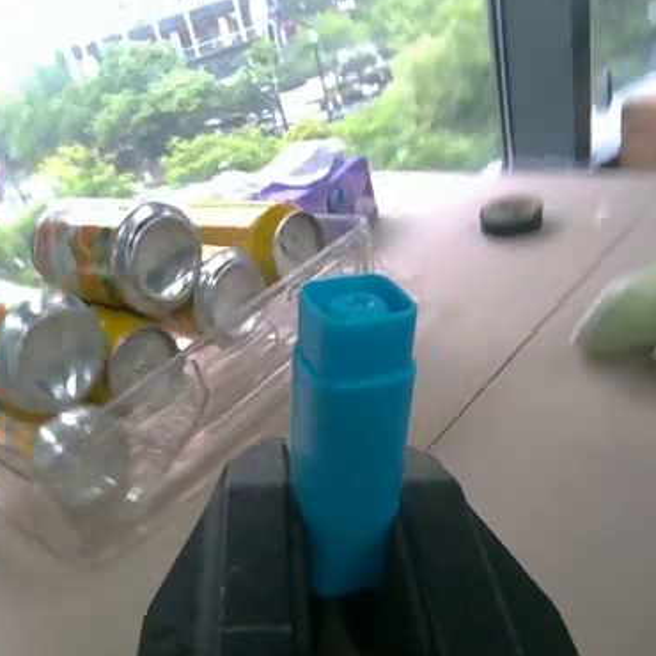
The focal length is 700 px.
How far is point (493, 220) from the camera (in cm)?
53.7
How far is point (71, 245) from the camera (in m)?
0.411
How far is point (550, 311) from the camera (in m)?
0.443
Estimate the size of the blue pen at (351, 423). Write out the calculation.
Real span ≈ 3.4 cm
Edges: (344, 597), (358, 273)
Span in the image = √((358 - 344)² + (597 - 273)²) = 324 px
